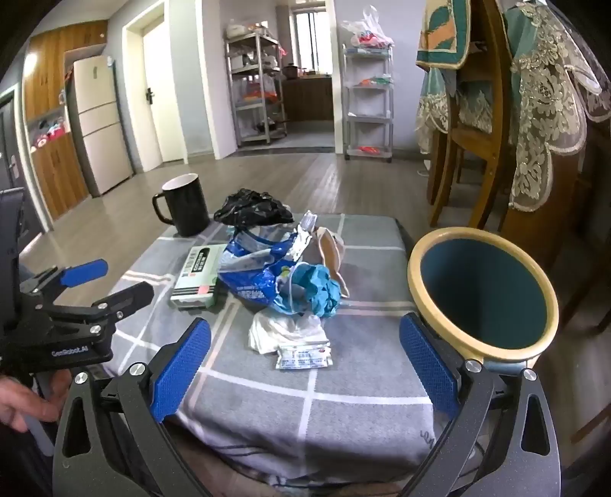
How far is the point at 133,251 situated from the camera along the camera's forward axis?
89.2 centimetres

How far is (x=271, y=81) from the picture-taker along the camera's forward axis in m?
2.20

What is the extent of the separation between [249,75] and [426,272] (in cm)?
284.7

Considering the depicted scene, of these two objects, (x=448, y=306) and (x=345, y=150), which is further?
(x=345, y=150)

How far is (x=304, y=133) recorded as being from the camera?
2563 mm

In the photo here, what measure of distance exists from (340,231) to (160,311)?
330 mm

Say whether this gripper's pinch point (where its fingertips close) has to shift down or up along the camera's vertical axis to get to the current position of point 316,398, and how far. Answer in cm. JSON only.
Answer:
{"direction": "down", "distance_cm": 10.4}

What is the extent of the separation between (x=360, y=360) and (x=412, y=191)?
1.10 m

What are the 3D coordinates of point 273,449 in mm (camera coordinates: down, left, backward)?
(196, 33, -173)

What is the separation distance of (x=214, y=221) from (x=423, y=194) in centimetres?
102.1

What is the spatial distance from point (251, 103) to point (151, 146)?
141.6 centimetres

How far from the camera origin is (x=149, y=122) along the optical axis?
208.4cm

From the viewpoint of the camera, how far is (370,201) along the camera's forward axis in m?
1.03

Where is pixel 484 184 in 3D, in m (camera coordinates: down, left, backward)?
(-0.164, -0.429, -0.429)

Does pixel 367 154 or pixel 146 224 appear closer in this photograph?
pixel 146 224

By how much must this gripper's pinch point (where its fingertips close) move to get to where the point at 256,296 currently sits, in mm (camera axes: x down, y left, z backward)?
(10, 54, -112)

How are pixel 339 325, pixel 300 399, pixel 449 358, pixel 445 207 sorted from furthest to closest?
pixel 445 207 → pixel 339 325 → pixel 300 399 → pixel 449 358

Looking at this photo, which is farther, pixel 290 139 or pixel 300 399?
pixel 290 139

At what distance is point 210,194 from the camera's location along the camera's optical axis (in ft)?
4.21

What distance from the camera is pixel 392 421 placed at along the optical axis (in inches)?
6.55

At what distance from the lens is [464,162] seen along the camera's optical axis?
4.754 ft

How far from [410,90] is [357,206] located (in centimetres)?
113.7

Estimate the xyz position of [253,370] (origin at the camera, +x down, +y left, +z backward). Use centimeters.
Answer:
(12.5, 5.7, -22.5)

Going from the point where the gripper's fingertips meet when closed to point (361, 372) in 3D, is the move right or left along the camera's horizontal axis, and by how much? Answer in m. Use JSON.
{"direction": "right", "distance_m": 0.055}

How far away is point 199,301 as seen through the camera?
29.3 cm

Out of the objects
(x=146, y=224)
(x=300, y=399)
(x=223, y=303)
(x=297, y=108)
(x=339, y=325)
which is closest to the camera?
(x=300, y=399)

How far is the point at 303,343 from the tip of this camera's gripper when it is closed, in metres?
0.13
